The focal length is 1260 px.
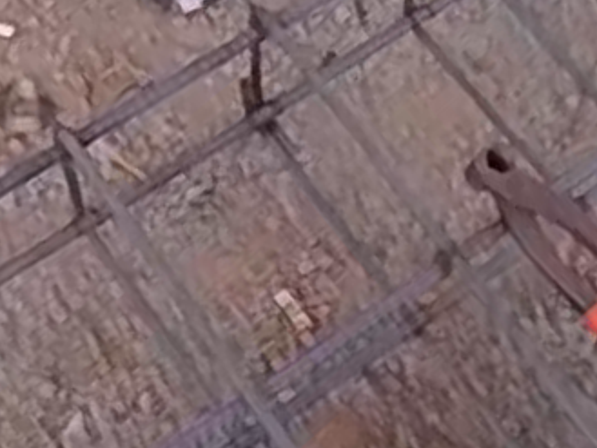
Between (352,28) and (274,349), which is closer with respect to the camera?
(274,349)

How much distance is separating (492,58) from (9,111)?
39.5 cm

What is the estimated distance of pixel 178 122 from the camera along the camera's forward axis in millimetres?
1006

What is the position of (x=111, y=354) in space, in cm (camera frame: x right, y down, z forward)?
(-13.5, 9.4, 91.7)

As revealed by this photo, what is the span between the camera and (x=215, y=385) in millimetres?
902

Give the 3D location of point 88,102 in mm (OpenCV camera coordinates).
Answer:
(-170, -98, 1016)

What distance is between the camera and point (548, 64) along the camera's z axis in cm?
101.6

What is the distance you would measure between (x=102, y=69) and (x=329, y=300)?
0.27m

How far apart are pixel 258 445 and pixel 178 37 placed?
1.158 feet

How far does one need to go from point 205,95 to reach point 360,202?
0.16 m

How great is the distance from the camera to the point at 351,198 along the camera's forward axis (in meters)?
0.97

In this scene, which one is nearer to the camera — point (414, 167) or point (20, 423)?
point (20, 423)

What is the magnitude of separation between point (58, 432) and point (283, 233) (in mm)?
222

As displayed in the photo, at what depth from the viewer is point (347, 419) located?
896 millimetres

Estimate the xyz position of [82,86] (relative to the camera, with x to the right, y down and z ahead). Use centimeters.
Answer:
(-17.5, -11.2, 101.8)

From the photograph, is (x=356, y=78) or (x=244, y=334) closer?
(x=244, y=334)

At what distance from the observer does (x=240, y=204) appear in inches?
38.39

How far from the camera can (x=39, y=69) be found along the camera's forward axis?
102.1 cm

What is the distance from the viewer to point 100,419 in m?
0.90

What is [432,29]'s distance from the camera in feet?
3.43

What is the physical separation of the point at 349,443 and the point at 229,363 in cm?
10.2
